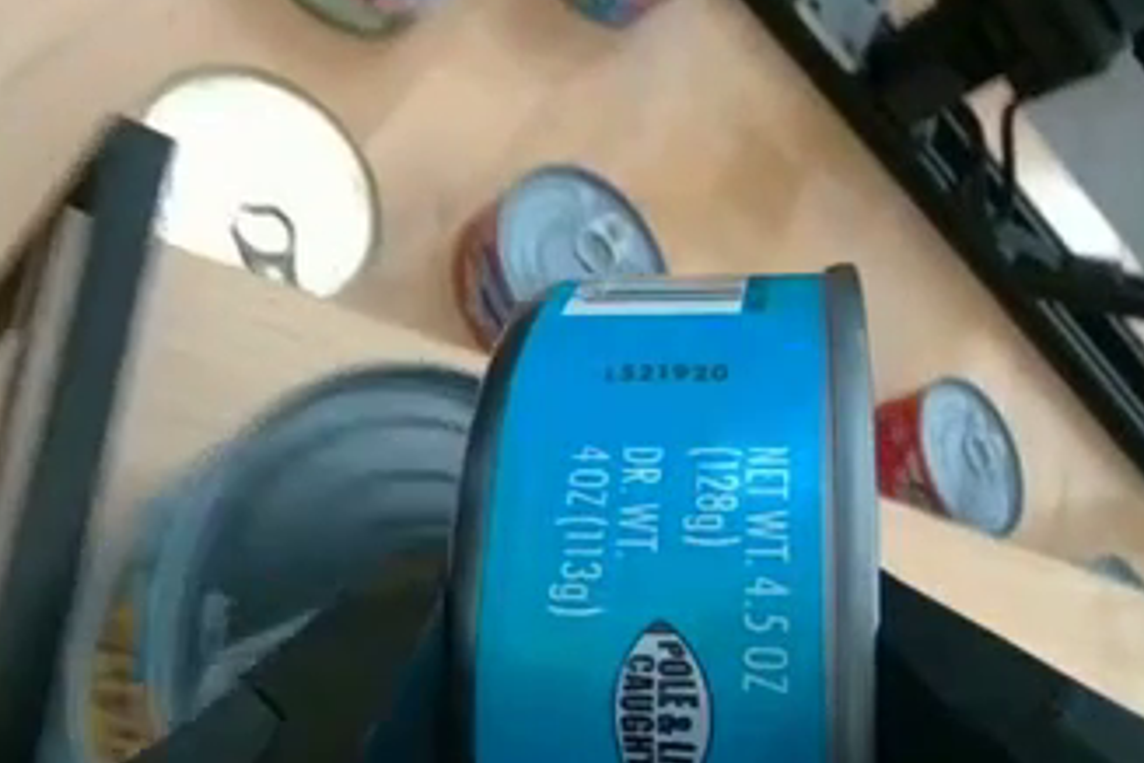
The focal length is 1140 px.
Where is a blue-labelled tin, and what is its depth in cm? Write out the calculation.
Location: (666, 572)
Opposite edges: (453, 647), (876, 647)
Apparent span = 876 − 453 = 423 px
True span ≈ 3.1 cm
Depth = focal length × true span ÷ apparent span = 1140 × 3.1 ÷ 423 = 8.4 cm
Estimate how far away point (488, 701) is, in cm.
8.6
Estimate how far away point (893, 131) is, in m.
0.667
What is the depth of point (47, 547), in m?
0.156
